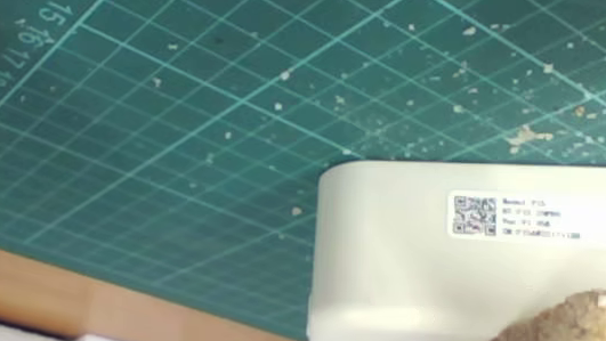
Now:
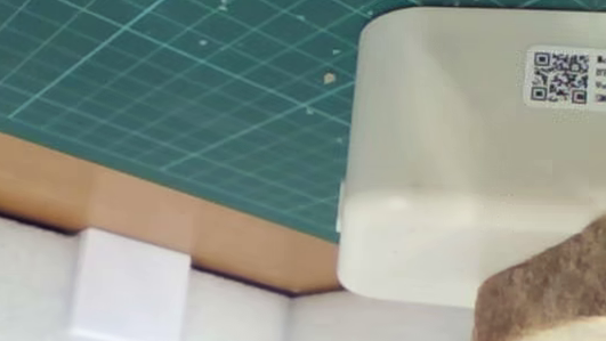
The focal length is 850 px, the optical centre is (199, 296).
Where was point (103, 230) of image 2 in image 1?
[100, 337]
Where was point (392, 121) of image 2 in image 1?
[346, 249]
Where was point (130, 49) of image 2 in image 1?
[132, 190]
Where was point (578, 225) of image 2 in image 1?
[495, 331]
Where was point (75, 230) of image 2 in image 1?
[74, 337]
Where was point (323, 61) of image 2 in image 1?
[290, 198]
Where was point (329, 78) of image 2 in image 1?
[296, 211]
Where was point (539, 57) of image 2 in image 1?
[458, 200]
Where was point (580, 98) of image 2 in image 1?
[491, 231]
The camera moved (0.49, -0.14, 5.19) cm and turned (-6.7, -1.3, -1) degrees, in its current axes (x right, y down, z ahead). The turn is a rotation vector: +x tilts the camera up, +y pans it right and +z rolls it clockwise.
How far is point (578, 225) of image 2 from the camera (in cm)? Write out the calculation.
Same point in image 1: (495, 331)
Lens distortion: too large to triangulate
Estimated depth ≈ 21.8 cm
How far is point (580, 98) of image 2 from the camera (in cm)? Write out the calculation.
Same point in image 1: (491, 231)
Lens distortion: too large to triangulate
Estimated depth ≈ 21.9 cm
